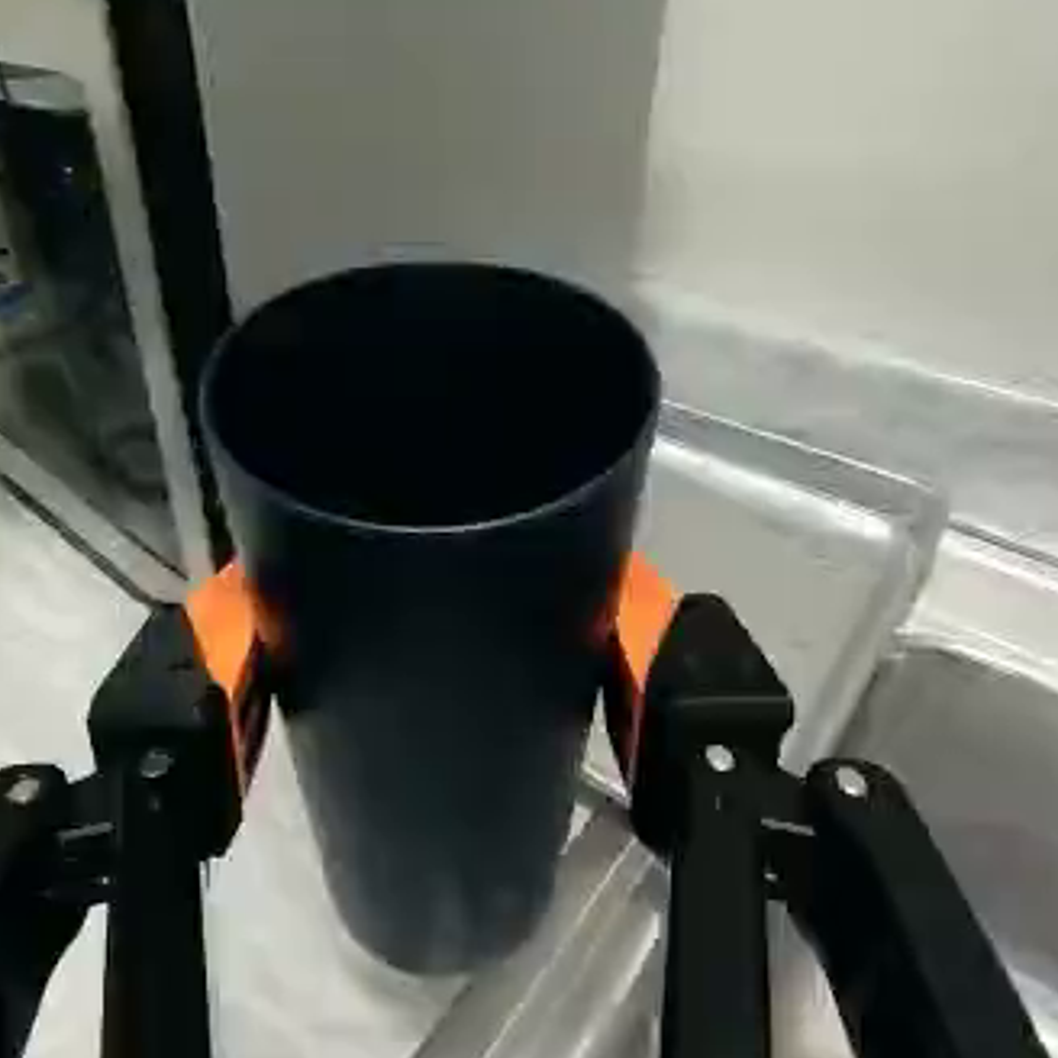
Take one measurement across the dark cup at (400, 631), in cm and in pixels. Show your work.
Physical span ≈ 16.0 cm
Edges: (361, 945), (447, 263)
Span in the image = √((447 − 361)² + (945 − 263)²) = 687 px
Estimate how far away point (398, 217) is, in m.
0.35
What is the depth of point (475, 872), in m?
0.16
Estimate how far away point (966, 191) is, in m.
0.46
